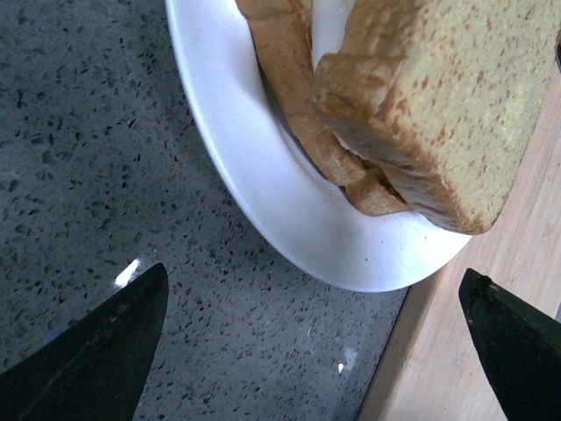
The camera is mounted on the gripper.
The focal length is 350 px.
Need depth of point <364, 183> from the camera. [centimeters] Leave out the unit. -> 13.1
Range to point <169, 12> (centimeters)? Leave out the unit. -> 7.7
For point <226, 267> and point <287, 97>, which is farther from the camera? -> point <226, 267>
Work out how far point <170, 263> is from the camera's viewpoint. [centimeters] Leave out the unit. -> 11.9
